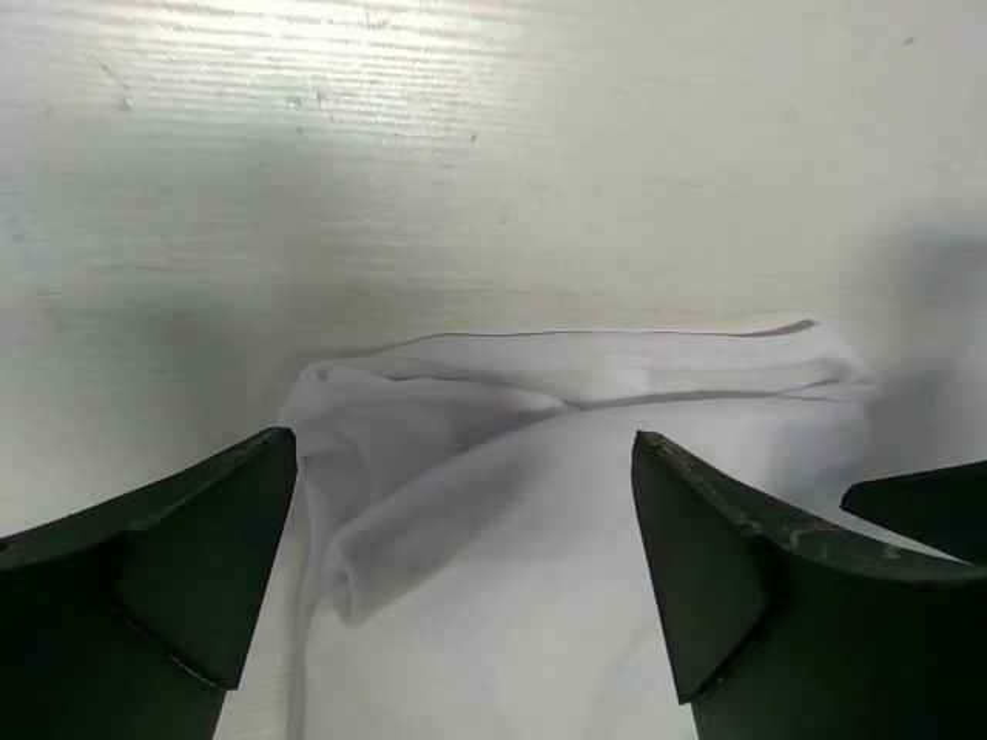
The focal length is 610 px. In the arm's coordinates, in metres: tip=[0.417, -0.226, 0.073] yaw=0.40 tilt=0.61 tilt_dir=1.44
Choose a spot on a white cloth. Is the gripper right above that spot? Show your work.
White cloth: pixel (478, 600)
Going straight down, the gripper lands at: (408, 366)
Gap right in the picture ≈ 0.025 m
Gap up in the picture ≈ -0.108 m
Picture right, in the arm's axes = (cos(yaw), sin(yaw)) = (cos(0.40), sin(0.40)) = (0.921, 0.389)
Picture up, in the arm's axes = (-sin(yaw), cos(yaw)) = (-0.389, 0.921)
Move = gap right × picture right + gap up × picture up = 0.025 × (0.921, 0.389) + (-0.108) × (-0.389, 0.921) = (0.065, -0.090) m
Goal = tip + move = (0.417, -0.226) + (0.065, -0.090) = (0.482, -0.316) m
Length of the move = √(0.065² + (-0.090)²) = 0.111 m
Lined up (within 0.02 m)? 0.111 ≥ 0.02, so no
